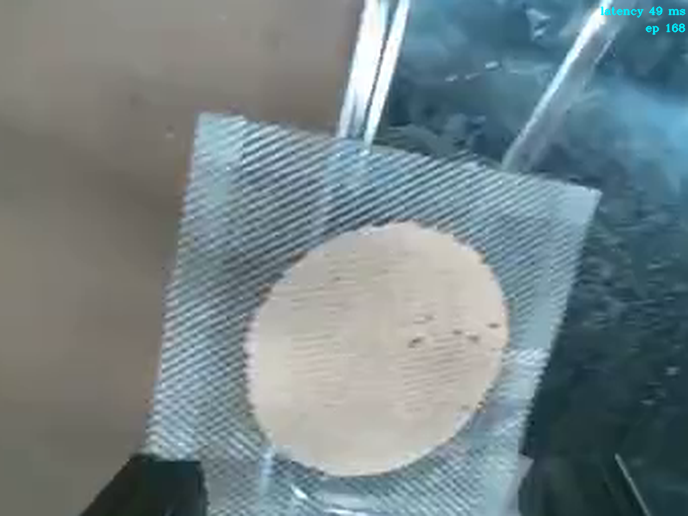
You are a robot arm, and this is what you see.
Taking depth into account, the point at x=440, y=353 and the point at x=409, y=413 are 23mm apart.
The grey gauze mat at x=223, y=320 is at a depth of 228mm.
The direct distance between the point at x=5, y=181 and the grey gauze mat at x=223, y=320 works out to 77mm.
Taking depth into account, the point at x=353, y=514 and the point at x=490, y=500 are 48mm apart.
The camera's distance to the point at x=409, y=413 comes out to 254mm.
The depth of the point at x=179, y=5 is 225mm.
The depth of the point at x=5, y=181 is 239mm.
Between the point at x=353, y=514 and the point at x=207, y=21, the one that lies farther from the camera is the point at x=353, y=514.
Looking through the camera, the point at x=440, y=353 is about 247mm away.
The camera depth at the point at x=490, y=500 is 273mm.
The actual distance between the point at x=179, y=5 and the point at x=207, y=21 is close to 9mm.
